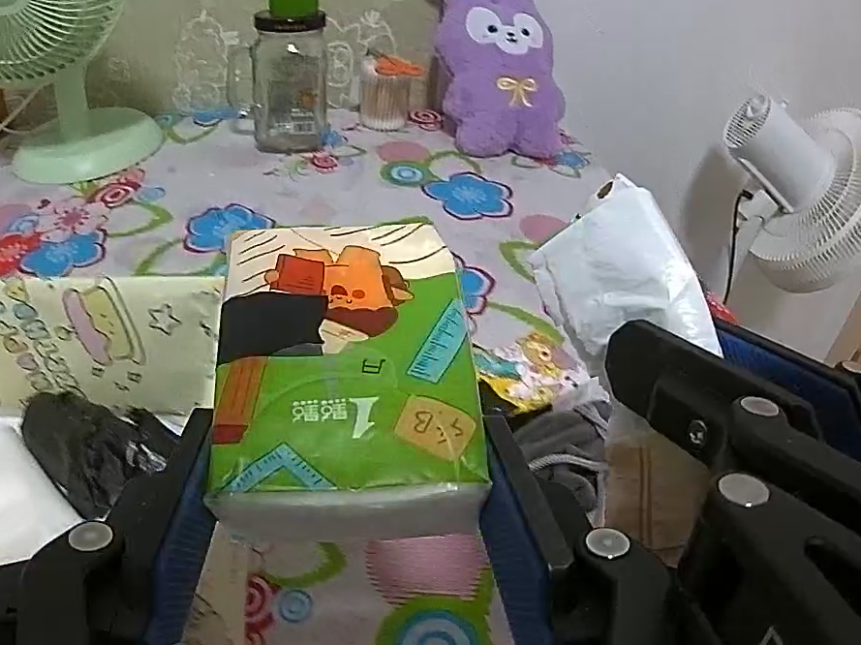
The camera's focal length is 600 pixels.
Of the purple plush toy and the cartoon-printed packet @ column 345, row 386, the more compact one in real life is the cartoon-printed packet.
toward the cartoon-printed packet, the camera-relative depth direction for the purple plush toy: closer
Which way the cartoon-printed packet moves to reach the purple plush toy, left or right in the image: right.
